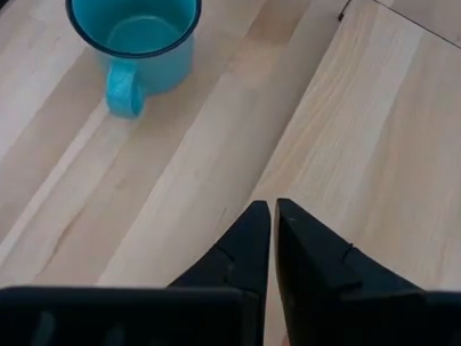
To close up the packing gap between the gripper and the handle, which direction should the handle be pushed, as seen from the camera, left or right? right
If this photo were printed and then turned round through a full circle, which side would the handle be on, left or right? left
